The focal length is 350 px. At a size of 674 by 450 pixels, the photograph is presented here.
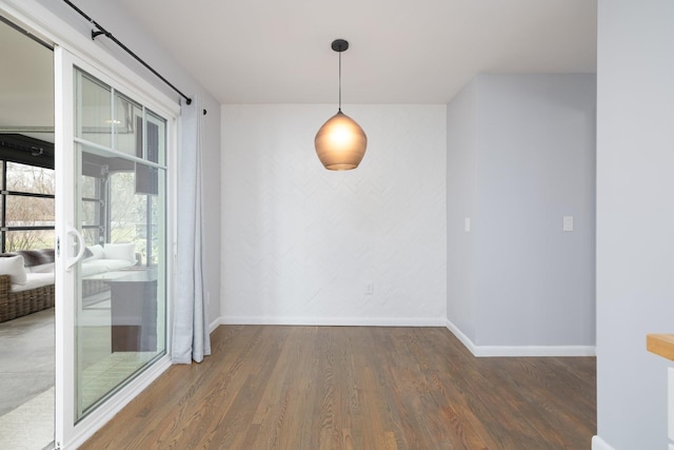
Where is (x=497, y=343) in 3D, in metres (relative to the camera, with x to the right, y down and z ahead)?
(1.47, 1.08, 3.17)

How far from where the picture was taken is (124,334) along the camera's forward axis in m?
2.38

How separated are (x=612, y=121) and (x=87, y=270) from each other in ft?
9.58

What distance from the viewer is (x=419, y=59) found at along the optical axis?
115 inches

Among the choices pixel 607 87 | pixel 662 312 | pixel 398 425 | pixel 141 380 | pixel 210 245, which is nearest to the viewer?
pixel 662 312

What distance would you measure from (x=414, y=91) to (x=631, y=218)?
8.20 ft

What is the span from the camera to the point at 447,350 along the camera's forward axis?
329 cm

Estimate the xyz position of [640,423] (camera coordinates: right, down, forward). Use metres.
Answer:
(1.36, 0.89, 1.56)

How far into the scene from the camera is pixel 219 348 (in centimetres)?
329

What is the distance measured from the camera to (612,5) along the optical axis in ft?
5.52

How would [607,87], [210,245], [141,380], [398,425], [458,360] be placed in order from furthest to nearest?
[210,245] > [458,360] > [141,380] > [398,425] > [607,87]

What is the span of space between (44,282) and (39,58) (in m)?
3.14

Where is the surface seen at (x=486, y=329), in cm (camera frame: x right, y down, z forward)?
(136, 95, 317)

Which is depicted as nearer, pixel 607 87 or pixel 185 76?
pixel 607 87

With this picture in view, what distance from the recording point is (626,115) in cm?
161

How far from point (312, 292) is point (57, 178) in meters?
2.72

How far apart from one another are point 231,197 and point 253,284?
3.43 ft

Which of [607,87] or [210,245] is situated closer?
[607,87]

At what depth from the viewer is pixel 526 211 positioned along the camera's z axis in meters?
3.16

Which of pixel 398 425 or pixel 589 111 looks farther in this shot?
pixel 589 111

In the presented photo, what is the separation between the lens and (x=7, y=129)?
16.4 ft

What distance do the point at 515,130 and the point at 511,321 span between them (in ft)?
5.74

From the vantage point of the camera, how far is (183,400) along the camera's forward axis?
91.2 inches
